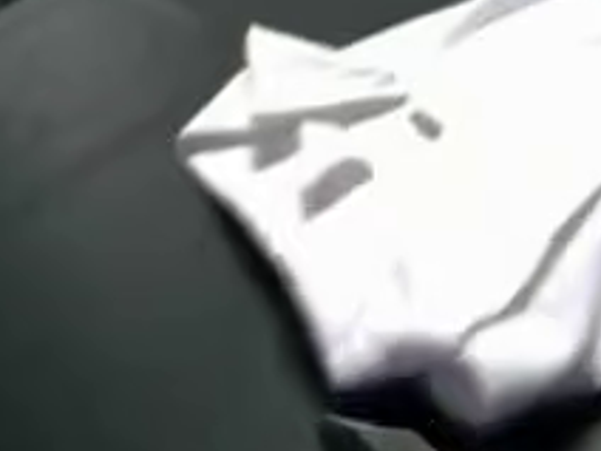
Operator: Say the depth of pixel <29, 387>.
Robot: Approx. 13.5 inches.
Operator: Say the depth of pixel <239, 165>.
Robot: Approx. 14.7 inches.
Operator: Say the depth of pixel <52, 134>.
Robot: Approx. 18.1 inches.
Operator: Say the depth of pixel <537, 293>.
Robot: Approx. 11.1 inches.
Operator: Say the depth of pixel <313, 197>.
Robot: Approx. 13.6 inches.
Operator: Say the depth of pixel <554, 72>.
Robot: Approx. 14.4 inches.
